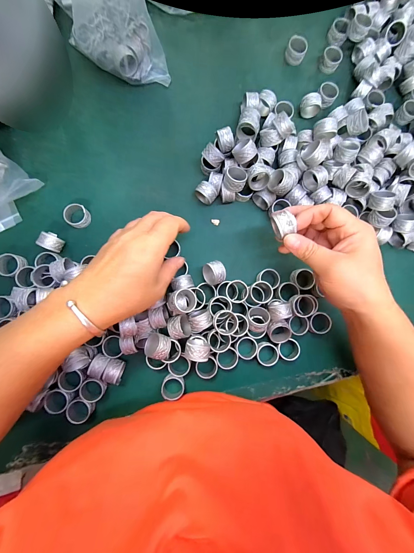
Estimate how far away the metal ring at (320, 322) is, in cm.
30.8
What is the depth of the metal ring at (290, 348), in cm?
30.3
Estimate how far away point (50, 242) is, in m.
0.283
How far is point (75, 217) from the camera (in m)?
0.292
